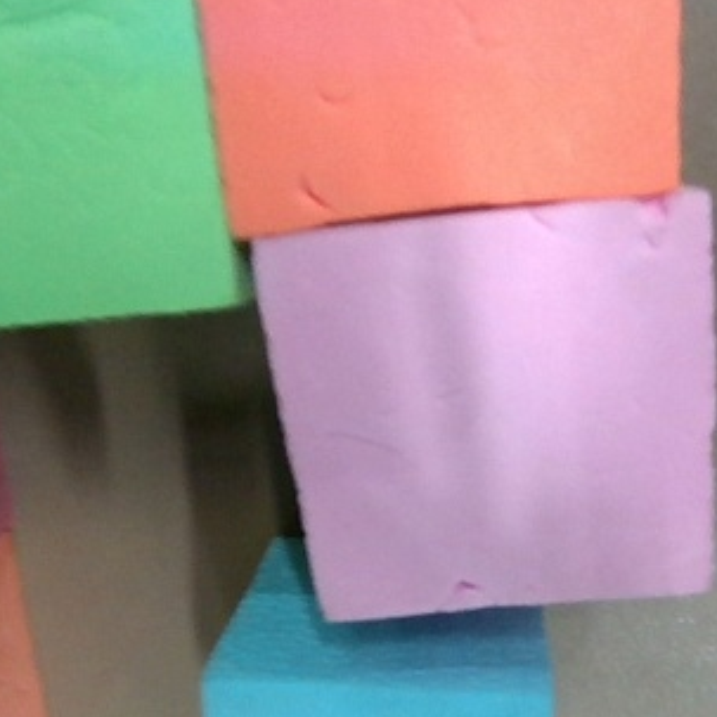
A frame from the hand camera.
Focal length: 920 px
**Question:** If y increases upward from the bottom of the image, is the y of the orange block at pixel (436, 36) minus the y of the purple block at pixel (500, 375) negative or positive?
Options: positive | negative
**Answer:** positive

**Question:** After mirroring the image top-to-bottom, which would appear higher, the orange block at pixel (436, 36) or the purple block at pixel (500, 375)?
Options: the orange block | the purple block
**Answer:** the purple block

